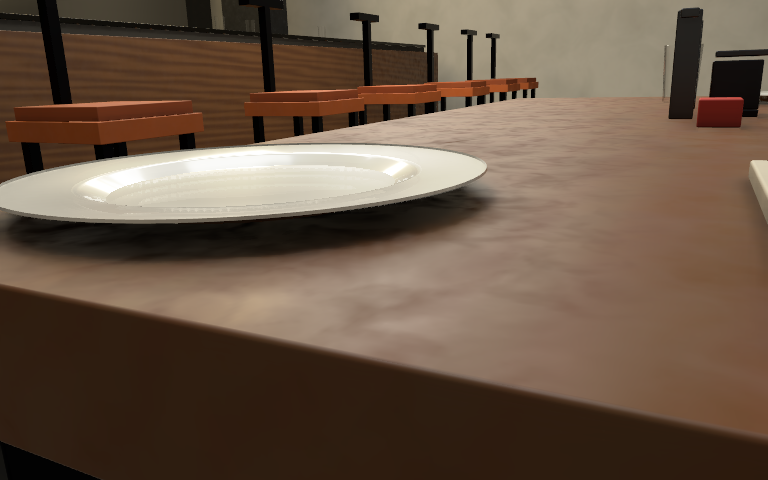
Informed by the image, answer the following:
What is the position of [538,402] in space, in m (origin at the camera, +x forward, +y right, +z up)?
(0.135, 0.034, -0.036)

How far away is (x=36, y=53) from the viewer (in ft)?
8.559

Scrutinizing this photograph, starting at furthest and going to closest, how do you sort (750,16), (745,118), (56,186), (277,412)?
(750,16), (745,118), (56,186), (277,412)

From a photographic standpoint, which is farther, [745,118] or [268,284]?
[745,118]

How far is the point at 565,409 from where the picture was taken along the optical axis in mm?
133

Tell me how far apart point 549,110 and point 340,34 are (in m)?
6.875

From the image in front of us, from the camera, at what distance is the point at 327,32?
24.938 ft

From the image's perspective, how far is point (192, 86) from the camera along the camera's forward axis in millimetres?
3424

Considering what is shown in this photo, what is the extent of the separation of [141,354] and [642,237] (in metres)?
0.198

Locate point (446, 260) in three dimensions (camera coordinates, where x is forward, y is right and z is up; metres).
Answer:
(0.233, 0.024, -0.008)

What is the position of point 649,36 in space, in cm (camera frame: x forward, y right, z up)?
(603.6, 261.0, 200.1)

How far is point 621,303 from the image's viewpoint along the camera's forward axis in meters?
0.185

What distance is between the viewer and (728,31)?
5.734 metres

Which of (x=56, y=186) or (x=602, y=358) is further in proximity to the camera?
(x=56, y=186)

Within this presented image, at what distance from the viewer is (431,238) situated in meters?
0.264

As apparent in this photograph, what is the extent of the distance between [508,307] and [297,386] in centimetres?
6.6

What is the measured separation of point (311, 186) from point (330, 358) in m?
0.223

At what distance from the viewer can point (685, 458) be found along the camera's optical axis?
0.124 m

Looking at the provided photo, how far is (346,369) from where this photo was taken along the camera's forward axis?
0.517 ft

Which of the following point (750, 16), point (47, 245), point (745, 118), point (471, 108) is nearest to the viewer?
point (47, 245)

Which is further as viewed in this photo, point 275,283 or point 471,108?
point 471,108

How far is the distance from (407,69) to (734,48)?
3.062m

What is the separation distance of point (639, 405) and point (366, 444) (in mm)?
69
